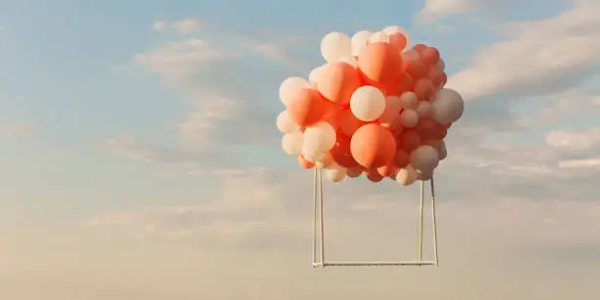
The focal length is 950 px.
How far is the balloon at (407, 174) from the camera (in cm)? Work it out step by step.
Edges: (398, 183), (414, 169)
Physical size ~ 29.9 cm
Apparent size = sqrt((414 - 398)**2 + (183 - 169)**2) = 21 px
Distance = focal length * physical size / apparent size = 950 * 29.9 / 21 = 1352.6 cm
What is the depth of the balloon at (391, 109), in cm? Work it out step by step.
Edges: (396, 96), (387, 122)
Physical size ~ 35.8 cm
Apparent size = sqrt((396 - 387)**2 + (122 - 96)**2) = 28 px
Distance = focal length * physical size / apparent size = 950 * 35.8 / 28 = 1214.6 cm
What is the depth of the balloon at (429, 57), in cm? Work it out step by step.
Edges: (420, 56), (439, 56)
Physical size ~ 25.1 cm
Apparent size = 439 - 420 = 19 px
Distance = focal length * physical size / apparent size = 950 * 25.1 / 19 = 1255.0 cm
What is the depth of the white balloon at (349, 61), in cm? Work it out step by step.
Edges: (339, 58), (357, 66)
Physical size ~ 24.9 cm
Apparent size = sqrt((357 - 339)**2 + (66 - 58)**2) = 20 px
Distance = focal length * physical size / apparent size = 950 * 24.9 / 20 = 1182.8 cm
